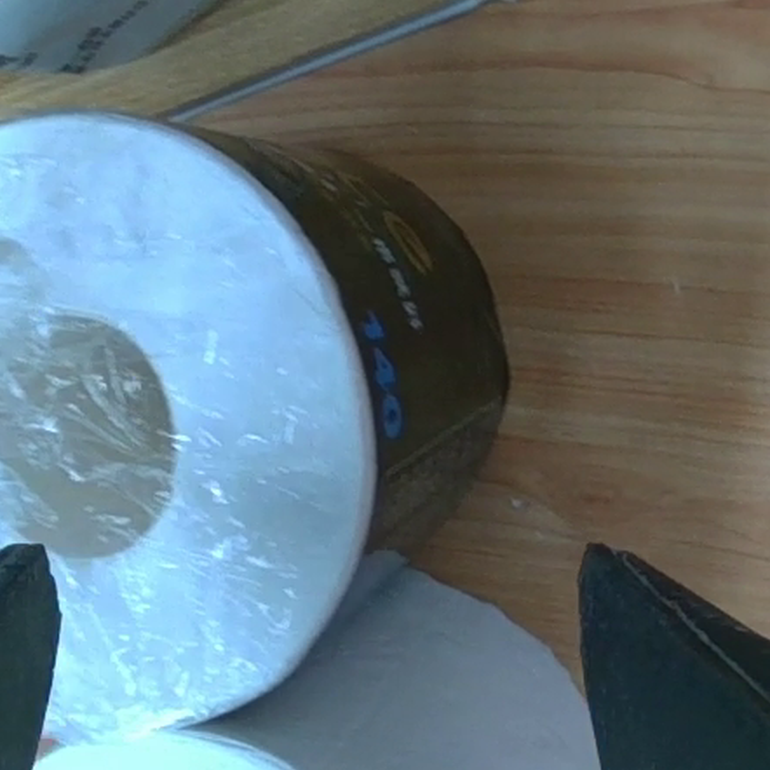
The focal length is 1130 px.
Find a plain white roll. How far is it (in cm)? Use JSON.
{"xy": [87, 321], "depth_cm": 17.2}
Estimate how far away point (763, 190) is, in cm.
22.9
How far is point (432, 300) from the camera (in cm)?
20.6
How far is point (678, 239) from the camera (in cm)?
23.7
